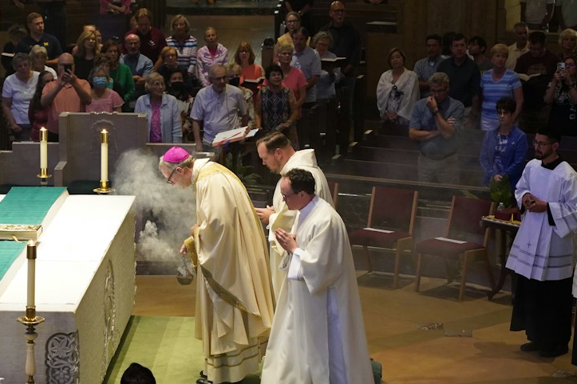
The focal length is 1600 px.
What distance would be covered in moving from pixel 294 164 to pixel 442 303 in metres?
3.58

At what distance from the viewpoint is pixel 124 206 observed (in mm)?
10899

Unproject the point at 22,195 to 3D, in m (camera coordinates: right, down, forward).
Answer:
(-1.84, 0.02, 10.99)

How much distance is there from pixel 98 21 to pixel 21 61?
16.0ft

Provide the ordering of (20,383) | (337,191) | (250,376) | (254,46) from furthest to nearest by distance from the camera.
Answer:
(254,46) > (337,191) > (250,376) > (20,383)

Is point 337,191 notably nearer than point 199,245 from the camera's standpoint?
No

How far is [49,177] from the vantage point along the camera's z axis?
12.8 m

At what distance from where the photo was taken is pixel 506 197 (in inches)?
518

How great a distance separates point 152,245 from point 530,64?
4.86m

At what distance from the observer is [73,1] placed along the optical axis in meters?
21.5

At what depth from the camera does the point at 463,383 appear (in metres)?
11.3

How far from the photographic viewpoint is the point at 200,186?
9910mm

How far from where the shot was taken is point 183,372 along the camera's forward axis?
10.4 metres

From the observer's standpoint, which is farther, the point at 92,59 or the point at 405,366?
the point at 92,59

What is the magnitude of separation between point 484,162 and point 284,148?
457cm

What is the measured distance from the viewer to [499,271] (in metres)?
13.7

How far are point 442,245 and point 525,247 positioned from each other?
1.71m

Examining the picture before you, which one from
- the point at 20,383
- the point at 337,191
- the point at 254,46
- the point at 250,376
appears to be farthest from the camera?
the point at 254,46

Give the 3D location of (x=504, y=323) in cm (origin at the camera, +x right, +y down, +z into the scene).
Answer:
(170, 105, 1280)

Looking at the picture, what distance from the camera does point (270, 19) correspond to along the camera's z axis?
86.9 ft

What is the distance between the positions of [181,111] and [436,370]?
13.4ft

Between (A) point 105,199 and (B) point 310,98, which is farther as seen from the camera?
(B) point 310,98

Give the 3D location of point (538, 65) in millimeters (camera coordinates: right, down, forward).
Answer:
(2443, -1239, 16014)
